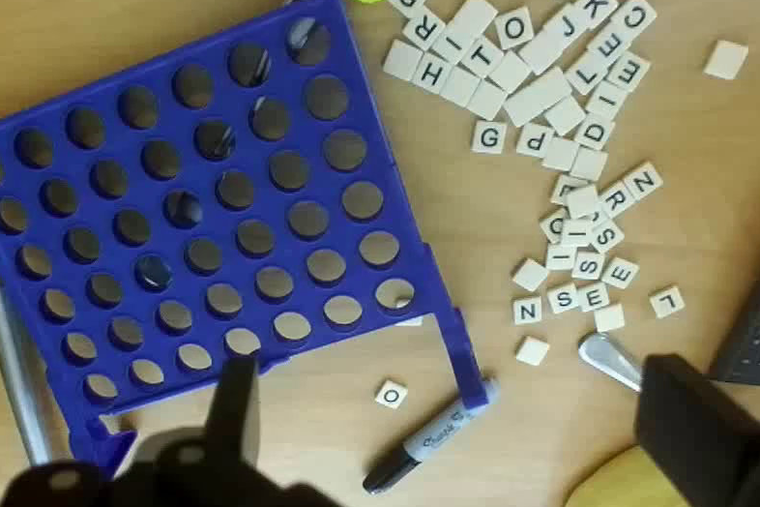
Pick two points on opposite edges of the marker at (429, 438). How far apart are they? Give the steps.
Real span ≈ 13.7 cm
Opposite edges: (364, 490), (498, 384)
Span in pixels = sqrt((498 - 364)^2 + (490 - 384)^2) = 171 px
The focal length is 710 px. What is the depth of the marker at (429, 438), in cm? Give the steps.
Distance = focal length * real span / span in pixels = 710 * 13.7 / 171 = 56.9 cm
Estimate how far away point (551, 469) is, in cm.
57.3
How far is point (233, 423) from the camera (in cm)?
12.7
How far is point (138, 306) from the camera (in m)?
0.466
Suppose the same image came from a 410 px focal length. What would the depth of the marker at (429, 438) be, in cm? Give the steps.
Distance = focal length * real span / span in pixels = 410 * 13.7 / 171 = 32.8 cm
